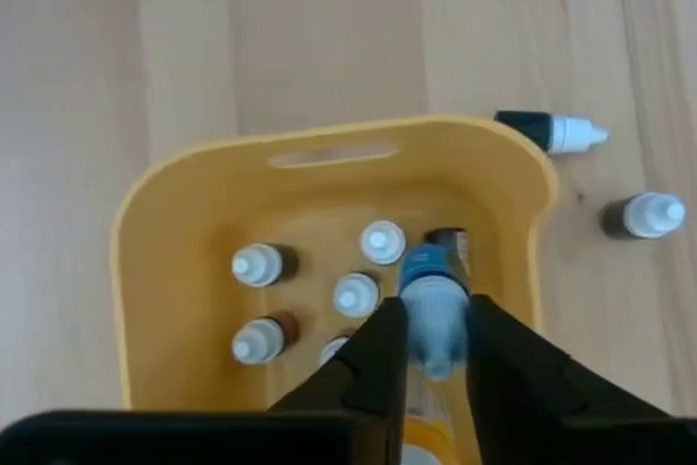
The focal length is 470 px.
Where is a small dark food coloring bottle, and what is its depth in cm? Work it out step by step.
Location: (646, 217)
Opposite edges: (643, 193), (643, 239)
Apparent size = 239 - 193 = 46 px
Actual size ≈ 1.8 cm
Distance from the camera = focal length × actual size / apparent size = 470 × 1.8 / 46 = 18.4 cm
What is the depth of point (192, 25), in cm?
23.9
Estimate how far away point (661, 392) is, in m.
0.215
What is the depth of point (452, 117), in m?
0.145
